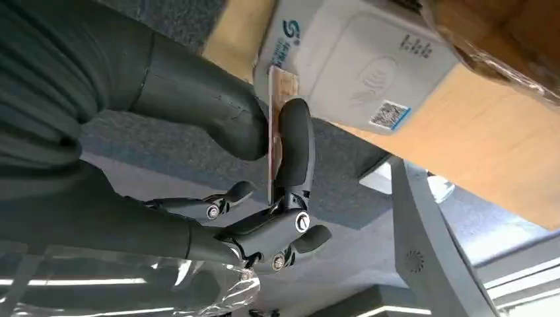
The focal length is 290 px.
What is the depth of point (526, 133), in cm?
28.7
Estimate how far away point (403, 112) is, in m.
0.208
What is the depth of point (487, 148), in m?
0.296
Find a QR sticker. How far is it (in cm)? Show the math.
Position in the image: (389, 115)
Endpoints: (381, 127), (397, 104)
Apparent span = √((397 − 381)² + (127 − 104)²) = 28 px
True span ≈ 2.1 cm
Distance = focal length × true span ÷ apparent span = 290 × 2.1 ÷ 28 = 21.8 cm
